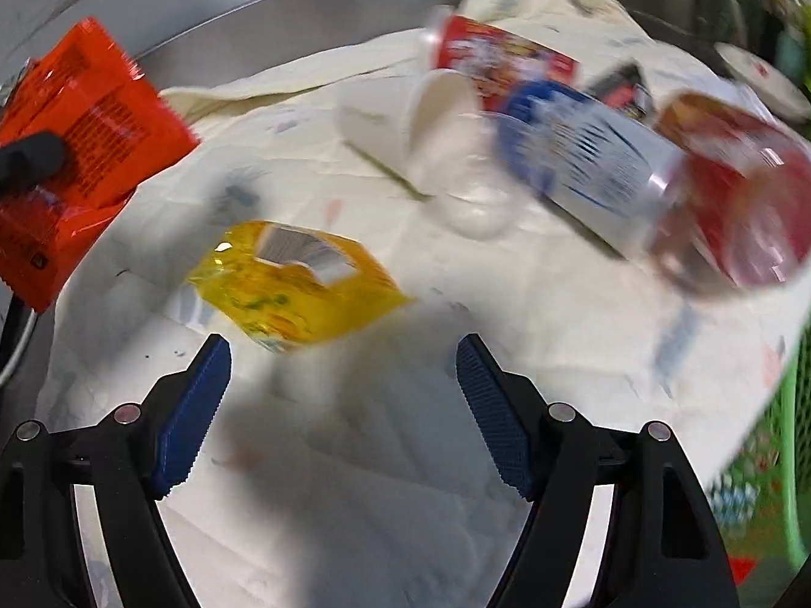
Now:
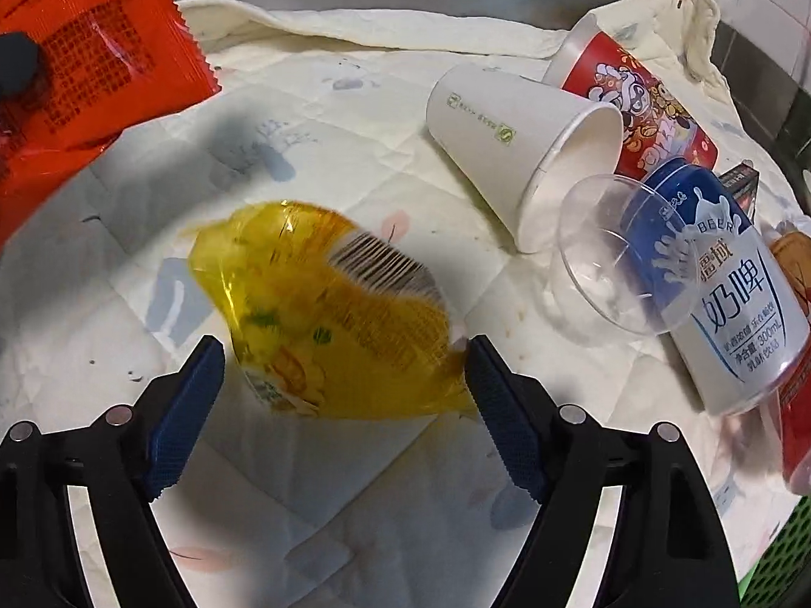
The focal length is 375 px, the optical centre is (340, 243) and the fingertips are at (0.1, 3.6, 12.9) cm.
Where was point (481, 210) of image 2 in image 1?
[393, 179]
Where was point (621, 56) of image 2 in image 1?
[467, 28]
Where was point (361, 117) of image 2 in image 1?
[300, 146]
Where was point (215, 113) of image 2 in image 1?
[195, 176]
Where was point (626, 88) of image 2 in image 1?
[481, 51]
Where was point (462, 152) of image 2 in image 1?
[369, 145]
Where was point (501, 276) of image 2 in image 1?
[414, 217]
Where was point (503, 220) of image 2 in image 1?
[407, 179]
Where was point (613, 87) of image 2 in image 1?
[467, 54]
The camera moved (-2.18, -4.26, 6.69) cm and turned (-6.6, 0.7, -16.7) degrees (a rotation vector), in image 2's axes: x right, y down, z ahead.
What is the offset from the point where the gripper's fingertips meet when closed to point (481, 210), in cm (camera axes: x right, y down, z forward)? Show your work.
Same point in image 1: (393, 179)
Lens distortion: too large to triangulate
Estimated depth ≈ 17.8 cm
Right of the camera ≈ 7.1 cm
Down from the camera ≈ -1.6 cm
From the fingertips = (right, down, depth) - fingertips = (7.1, -1.6, 17.8) - (0.1, 3.6, 12.9) = (7.0, -5.2, 4.9) cm
Between the fingers? no
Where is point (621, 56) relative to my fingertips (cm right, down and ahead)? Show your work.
Same point in image 1: (467, 28)
Lens distortion: too large to triangulate
Estimated depth ≈ 15.0 cm
Right of the camera ≈ 16.2 cm
Down from the camera ≈ -10.8 cm
From the fingertips = (right, down, depth) - fingertips = (16.2, -10.8, 15.0) - (0.1, 3.6, 12.9) = (16.1, -14.4, 2.1) cm
Between the fingers? no
